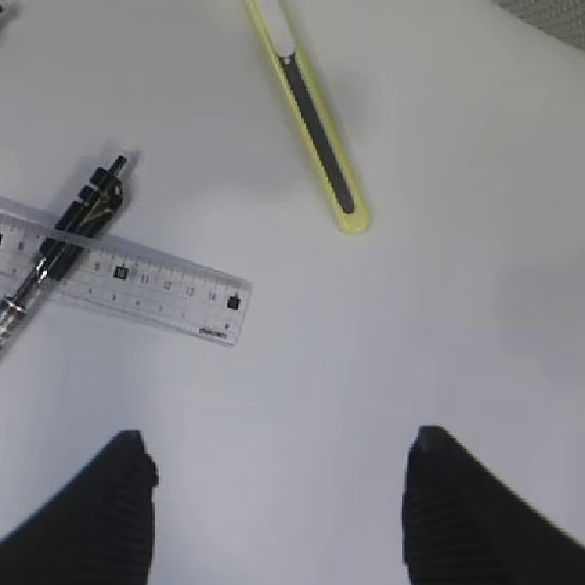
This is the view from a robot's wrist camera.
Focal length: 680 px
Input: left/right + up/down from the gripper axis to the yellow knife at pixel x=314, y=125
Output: Right: 0.021m, then up: 0.023m
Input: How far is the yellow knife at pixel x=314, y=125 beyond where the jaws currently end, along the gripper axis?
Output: Around 0.199m
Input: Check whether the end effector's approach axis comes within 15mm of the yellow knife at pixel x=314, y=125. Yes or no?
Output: No
